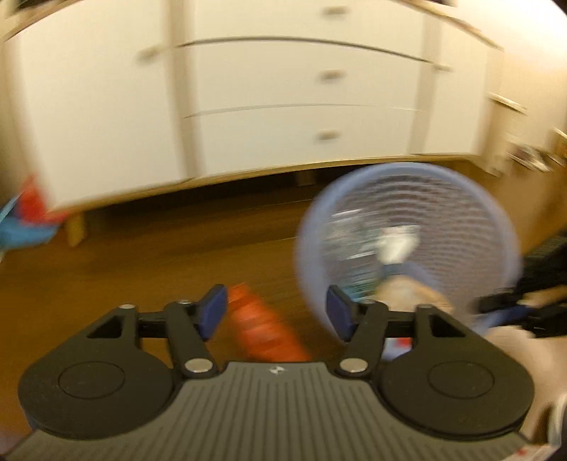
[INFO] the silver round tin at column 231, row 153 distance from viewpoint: Not visible.
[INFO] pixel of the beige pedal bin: Not in frame.
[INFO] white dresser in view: Yes.
